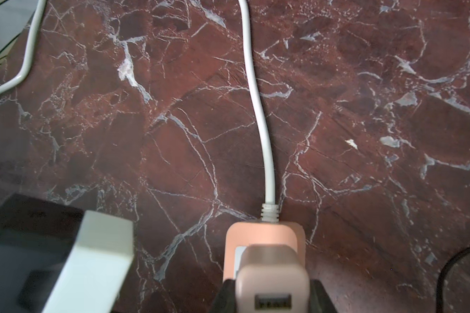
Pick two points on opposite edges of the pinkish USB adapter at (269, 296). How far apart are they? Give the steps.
True size ~ 2.5 cm
Edges: (235, 297), (309, 296)
Size in pixels = sqrt((309 - 235)**2 + (297 - 296)**2) = 74 px
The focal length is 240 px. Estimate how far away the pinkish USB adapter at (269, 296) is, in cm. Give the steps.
Depth = focal length * true size / size in pixels = 240 * 2.5 / 74 = 8.1 cm
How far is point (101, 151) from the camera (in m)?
0.252
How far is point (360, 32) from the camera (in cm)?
19.5
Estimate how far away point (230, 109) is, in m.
0.217
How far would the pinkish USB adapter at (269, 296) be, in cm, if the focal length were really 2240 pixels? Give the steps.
Depth = focal length * true size / size in pixels = 2240 * 2.5 / 74 = 75.7 cm
